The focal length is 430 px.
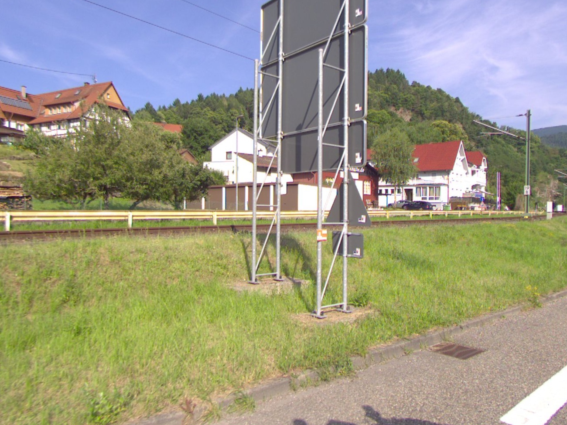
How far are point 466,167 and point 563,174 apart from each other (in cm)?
1458

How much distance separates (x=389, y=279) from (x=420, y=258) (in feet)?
6.55

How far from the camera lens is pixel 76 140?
24.1 meters

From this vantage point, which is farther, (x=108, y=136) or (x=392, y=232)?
(x=108, y=136)

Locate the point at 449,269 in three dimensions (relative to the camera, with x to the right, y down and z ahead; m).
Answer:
(3.38, 1.12, 8.99)

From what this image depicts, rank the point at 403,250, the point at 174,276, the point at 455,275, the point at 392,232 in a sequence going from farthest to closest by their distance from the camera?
the point at 392,232 → the point at 403,250 → the point at 455,275 → the point at 174,276

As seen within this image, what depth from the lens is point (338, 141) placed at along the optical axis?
19.0 ft

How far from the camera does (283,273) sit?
23.2ft

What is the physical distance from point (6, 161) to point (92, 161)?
1864 centimetres

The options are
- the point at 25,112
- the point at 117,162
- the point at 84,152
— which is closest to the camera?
the point at 117,162

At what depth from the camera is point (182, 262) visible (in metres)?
6.63

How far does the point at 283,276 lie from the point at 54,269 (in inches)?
137

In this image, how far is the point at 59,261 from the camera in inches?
221

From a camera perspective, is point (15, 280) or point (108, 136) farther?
point (108, 136)

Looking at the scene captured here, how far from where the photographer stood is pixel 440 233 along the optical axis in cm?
1389

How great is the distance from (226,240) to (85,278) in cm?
300

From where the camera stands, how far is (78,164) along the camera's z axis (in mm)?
21722

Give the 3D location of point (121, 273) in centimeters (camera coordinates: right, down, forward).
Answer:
(-220, 80, 580)

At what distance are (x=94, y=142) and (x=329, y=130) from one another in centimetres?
2226

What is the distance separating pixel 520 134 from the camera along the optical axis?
31.2 metres

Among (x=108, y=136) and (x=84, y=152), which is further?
(x=84, y=152)

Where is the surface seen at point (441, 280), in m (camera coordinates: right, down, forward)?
(2.73, 1.14, 7.62)

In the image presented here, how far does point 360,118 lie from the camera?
580cm
